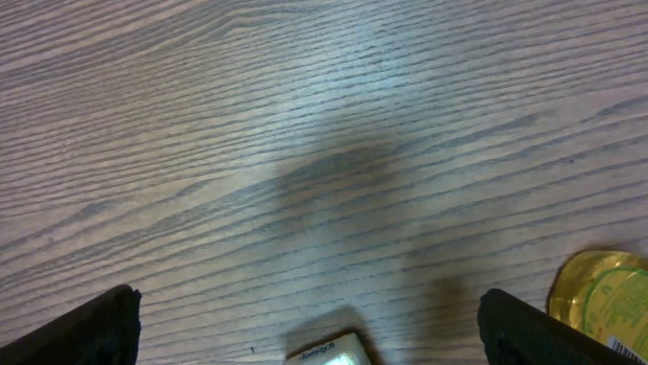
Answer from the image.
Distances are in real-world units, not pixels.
Operator: How long would a straight line from the spot at pixel 77,197 to the spot at pixel 277,45 be? A rough figure will do.
Robot: 6 inches
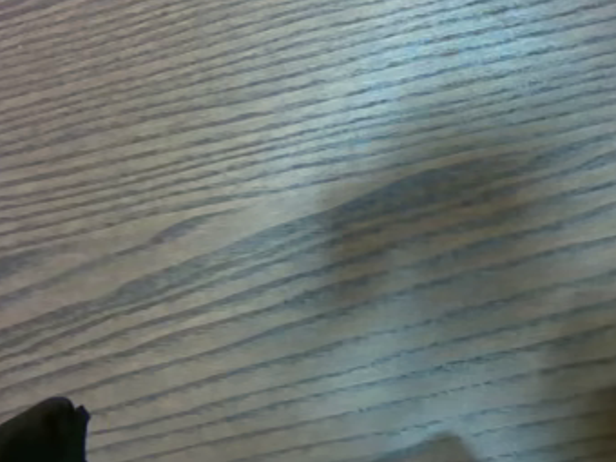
Operator: How long would a straight line from the spot at pixel 567,278 to the spot at pixel 191,352 be? A rough figure will do.
Robot: 5 inches
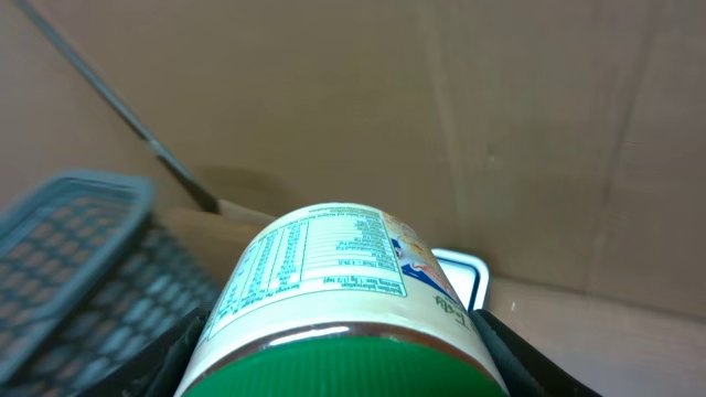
Operator: How long would a straight line from the spot at pixel 607,73 to the spot at pixel 661,355 be? A rough figure will do.
Robot: 13 inches
